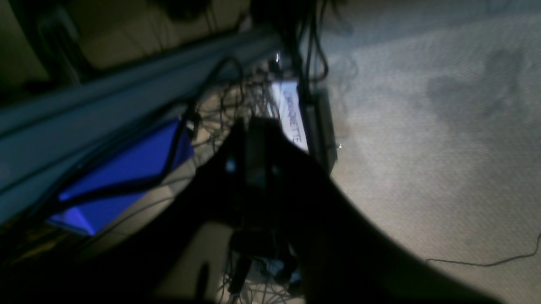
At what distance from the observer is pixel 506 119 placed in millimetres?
483

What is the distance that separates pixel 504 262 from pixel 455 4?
1.872ft

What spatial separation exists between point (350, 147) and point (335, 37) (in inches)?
9.66

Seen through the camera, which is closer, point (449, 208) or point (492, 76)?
point (492, 76)

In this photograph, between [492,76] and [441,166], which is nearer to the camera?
[492,76]

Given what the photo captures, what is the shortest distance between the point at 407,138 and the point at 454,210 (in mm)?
202

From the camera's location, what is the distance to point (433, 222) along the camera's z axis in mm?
632

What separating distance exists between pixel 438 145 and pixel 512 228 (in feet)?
0.802

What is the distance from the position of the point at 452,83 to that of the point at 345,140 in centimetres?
22.6

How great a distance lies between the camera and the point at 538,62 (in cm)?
43.1

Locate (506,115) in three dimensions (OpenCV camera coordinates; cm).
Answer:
(41.8, -6.5, 48.0)

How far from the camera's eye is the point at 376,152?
0.606 meters

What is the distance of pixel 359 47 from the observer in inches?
20.51

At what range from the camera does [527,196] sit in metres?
0.529

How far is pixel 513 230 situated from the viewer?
1.869 feet

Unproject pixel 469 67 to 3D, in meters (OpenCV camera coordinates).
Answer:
(0.347, -0.147, 0.470)

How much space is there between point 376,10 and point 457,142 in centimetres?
30.1

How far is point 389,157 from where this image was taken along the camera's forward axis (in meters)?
0.599

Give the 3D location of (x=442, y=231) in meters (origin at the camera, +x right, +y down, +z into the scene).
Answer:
(0.405, 0.188, 0.633)

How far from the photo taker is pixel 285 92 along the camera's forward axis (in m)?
0.568

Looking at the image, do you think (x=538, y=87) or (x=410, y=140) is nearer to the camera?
(x=538, y=87)
